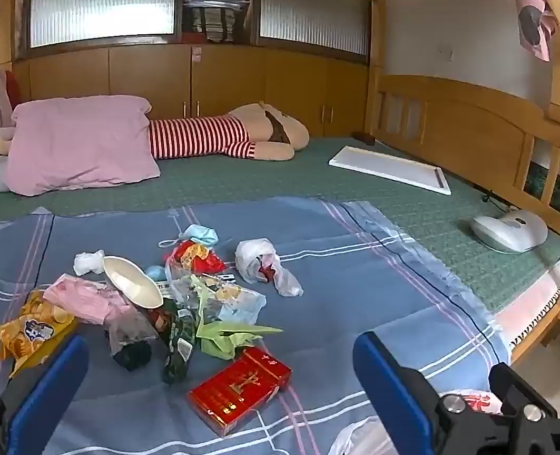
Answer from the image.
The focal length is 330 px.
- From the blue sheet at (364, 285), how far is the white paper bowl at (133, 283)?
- 377 millimeters
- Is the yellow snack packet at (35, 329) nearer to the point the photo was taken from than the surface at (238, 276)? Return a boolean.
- True
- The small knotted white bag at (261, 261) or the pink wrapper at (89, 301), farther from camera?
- The small knotted white bag
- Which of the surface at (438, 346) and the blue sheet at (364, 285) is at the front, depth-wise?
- The surface at (438, 346)
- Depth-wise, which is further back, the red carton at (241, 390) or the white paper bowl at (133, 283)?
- The white paper bowl
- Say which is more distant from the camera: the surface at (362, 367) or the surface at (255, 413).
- The surface at (255, 413)
